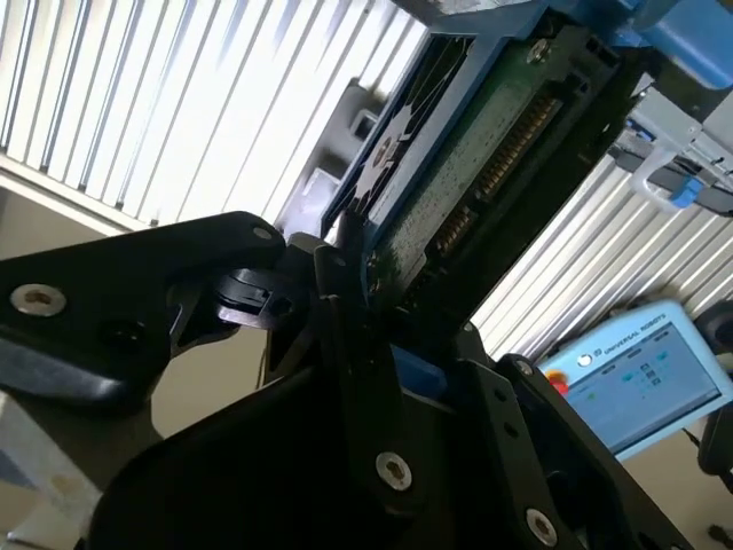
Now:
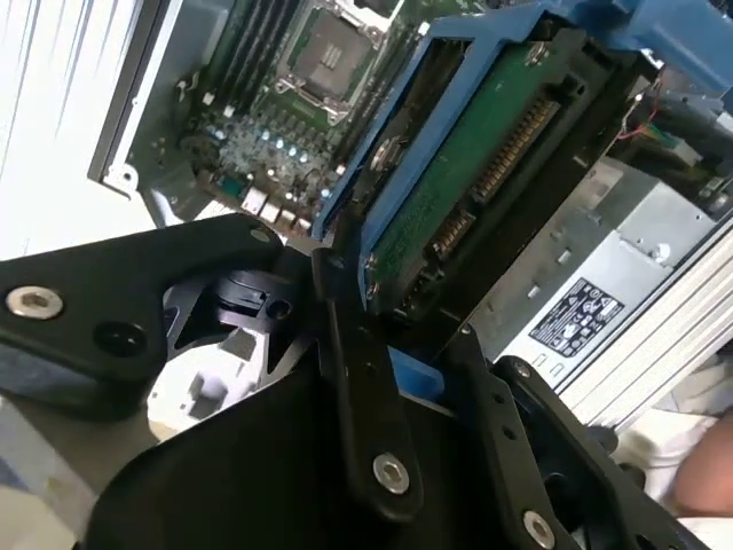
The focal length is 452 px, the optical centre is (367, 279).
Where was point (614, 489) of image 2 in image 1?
on the gripper
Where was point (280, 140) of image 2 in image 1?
out of view
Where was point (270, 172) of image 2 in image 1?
out of view
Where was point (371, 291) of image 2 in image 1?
moved
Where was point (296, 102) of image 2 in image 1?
out of view
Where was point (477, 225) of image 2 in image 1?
moved
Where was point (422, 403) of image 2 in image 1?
on the gripper
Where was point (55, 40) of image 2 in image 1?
out of view
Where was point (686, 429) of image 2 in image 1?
out of view
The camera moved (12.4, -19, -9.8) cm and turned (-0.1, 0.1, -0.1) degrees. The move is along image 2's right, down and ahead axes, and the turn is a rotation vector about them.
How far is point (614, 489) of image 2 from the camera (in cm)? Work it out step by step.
Match in image 1: it moves with the camera, so can't triangulate
Depth by eye ~ 8.4 cm
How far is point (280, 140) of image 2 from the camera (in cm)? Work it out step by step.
Match in image 1: out of view, so can't triangulate
Depth by eye ~ 43.7 cm
